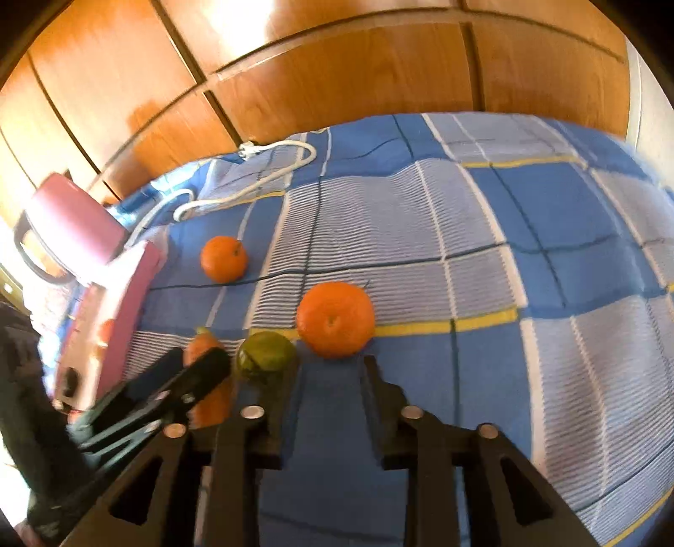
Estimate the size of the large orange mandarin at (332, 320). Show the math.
Physical size ≈ 3.8 cm
Opposite edges: (296, 320), (374, 320)
Apparent size = 374 - 296 = 78 px
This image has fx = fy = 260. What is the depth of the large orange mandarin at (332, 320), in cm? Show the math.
Depth = focal length * physical size / apparent size = 260 * 3.8 / 78 = 12.7 cm
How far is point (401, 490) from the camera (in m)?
0.087
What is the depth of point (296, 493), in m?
0.098
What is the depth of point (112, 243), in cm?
33.8
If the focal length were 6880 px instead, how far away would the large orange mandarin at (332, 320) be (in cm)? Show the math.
Depth = focal length * physical size / apparent size = 6880 * 3.8 / 78 = 335.2 cm
